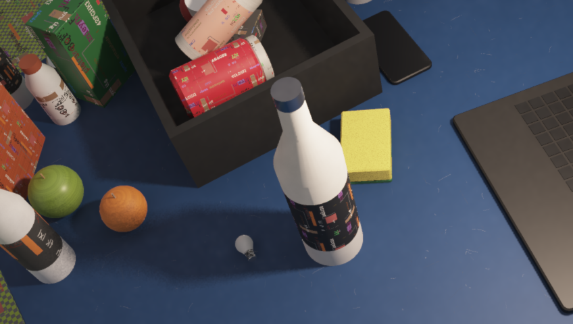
### How far back from the lens is the spot at pixel [146, 298] in centimetres?
91.4

### How much distance lies between the box at [82, 48] and the jar at [221, 75], point to point in centimetres?
23.2

### The bottle at [49, 90] to the sponge at [367, 145], how far in centimetres?
48.6

### The bottle at [49, 90] — depth in centimetres?
105.9

